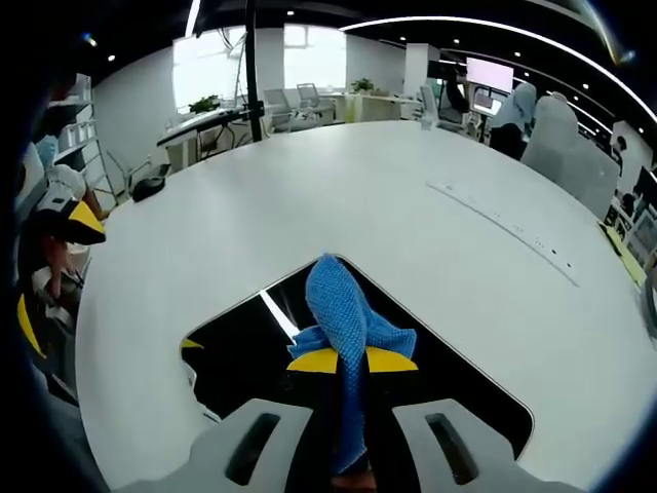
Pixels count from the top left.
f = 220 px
big round white table position in the image: (431, 236)
the thin strip at (504, 229) camera range: 23.5cm
nearest to cam (the cloth|the spot at (496, 254)): the cloth
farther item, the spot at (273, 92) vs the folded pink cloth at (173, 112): not in view
